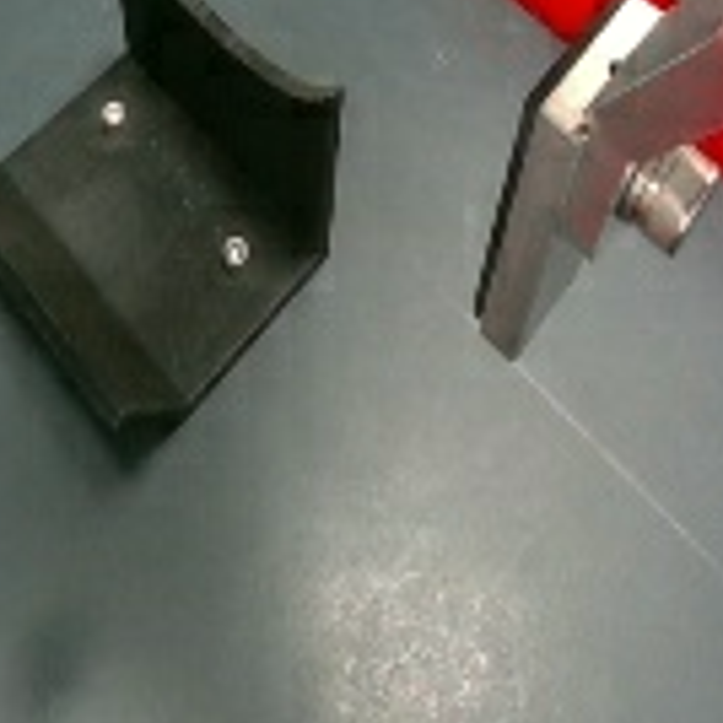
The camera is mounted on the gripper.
Give the pixel coordinates of any fixture. If it isn't there, say "None".
Answer: (148, 234)
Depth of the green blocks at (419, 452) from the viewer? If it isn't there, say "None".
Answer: None
